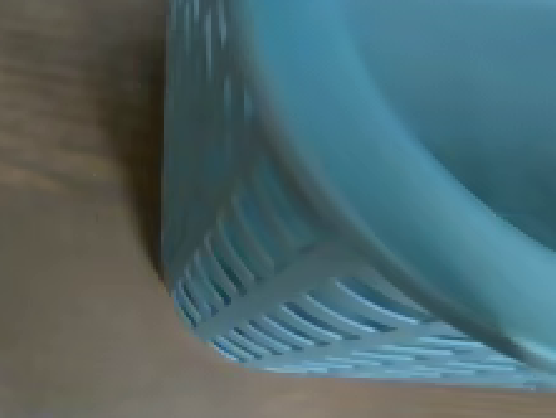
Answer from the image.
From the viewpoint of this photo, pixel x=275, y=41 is 13.2 centimeters away.
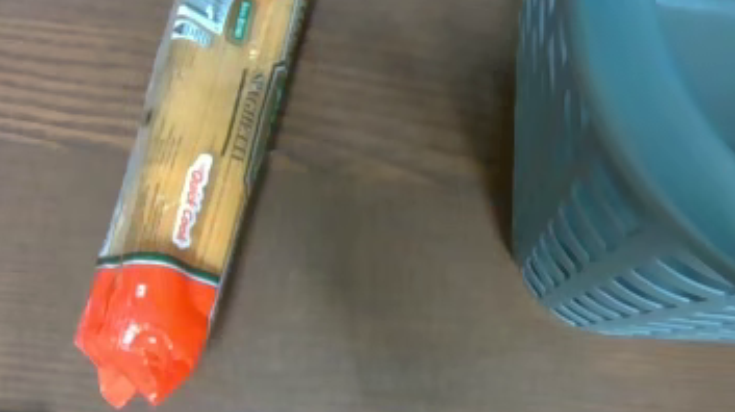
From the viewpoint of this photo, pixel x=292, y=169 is 41.1 centimeters away.
